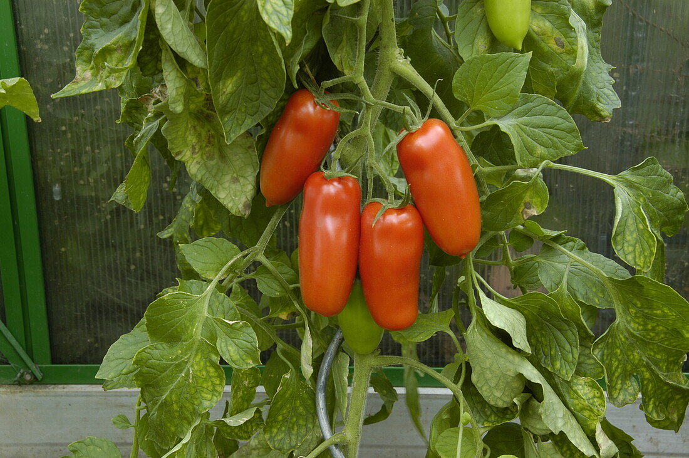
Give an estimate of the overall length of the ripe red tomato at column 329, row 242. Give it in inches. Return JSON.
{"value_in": 3.6}
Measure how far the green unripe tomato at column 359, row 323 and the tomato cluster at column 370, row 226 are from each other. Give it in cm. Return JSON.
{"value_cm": 8.1}
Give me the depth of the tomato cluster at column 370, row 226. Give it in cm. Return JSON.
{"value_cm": 61.2}
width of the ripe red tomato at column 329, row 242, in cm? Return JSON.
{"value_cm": 3.9}
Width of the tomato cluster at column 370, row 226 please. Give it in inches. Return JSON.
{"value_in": 6.7}
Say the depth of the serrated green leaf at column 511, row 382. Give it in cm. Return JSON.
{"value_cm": 64.4}
